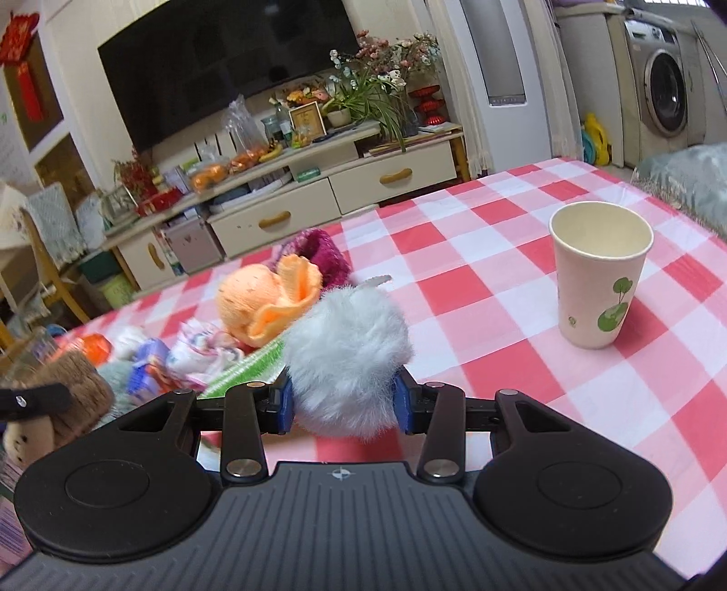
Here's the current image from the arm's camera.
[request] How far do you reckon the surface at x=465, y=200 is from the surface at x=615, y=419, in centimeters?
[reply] 33.5 cm
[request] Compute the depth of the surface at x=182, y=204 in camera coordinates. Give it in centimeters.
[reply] 134.2 cm
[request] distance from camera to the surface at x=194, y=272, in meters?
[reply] 1.499 m
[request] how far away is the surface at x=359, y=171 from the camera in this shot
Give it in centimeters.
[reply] 132.6 cm
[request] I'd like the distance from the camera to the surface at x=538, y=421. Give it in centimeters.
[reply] 7.1 cm
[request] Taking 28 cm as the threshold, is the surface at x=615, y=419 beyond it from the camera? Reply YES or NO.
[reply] NO
